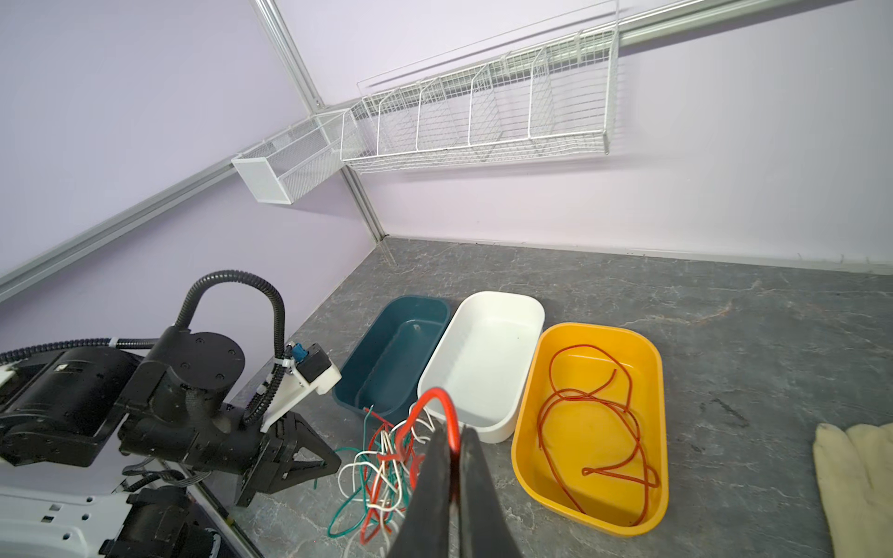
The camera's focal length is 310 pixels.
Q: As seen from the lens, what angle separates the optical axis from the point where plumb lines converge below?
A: 53°
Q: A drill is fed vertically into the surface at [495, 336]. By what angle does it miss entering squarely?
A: 3°
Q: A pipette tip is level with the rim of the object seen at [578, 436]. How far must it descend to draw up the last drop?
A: 6 cm
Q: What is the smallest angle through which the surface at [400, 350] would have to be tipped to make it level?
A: 2°
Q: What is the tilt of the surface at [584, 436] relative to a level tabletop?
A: 1°
